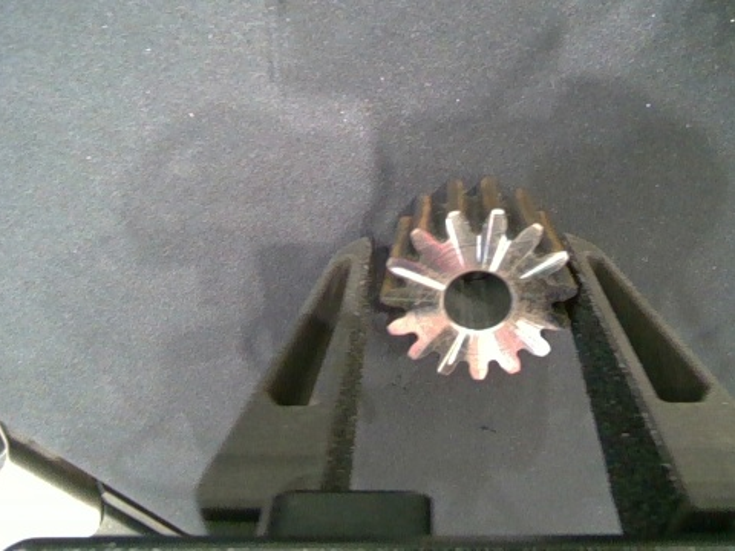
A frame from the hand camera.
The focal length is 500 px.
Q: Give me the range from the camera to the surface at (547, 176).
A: ~114 mm
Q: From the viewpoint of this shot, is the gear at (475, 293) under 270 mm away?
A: yes
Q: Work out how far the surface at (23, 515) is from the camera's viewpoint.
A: ~256 mm
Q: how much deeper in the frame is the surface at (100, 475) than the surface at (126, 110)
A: ~62 mm
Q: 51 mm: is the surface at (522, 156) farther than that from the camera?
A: yes
